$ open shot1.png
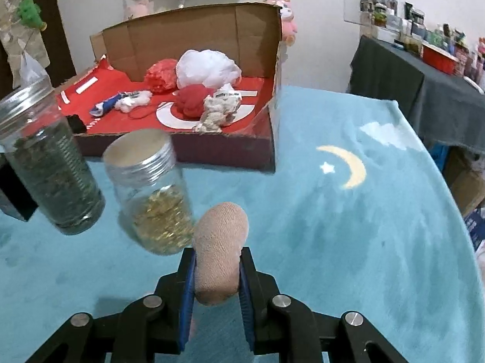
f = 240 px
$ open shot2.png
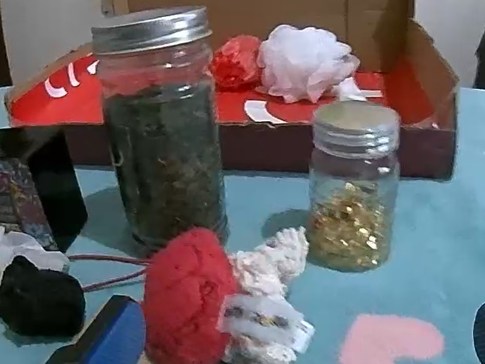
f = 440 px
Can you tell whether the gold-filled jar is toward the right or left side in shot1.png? Left
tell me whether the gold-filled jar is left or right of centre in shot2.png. Right
